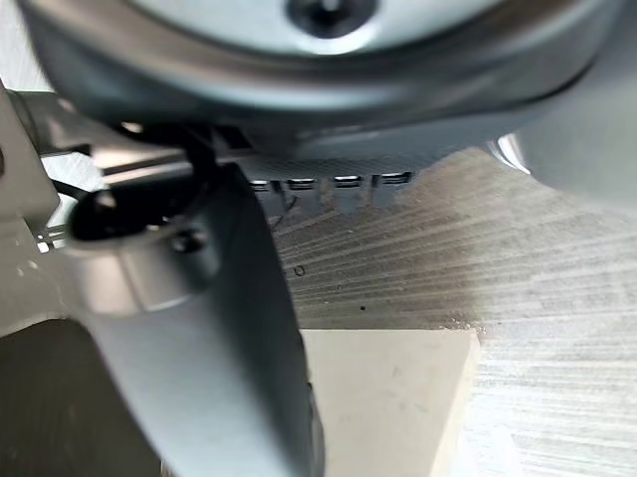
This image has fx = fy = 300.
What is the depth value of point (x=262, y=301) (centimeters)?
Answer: Close to 6.5 centimeters.
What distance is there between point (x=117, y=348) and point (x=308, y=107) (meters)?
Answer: Roughly 0.052 meters.
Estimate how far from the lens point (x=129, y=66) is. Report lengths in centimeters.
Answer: The depth is 4.3 centimeters.
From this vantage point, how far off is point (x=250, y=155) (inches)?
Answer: 2.8 inches or so.
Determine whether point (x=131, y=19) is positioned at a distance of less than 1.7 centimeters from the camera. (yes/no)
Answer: No.
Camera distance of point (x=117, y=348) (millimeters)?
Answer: 51 millimeters from the camera.
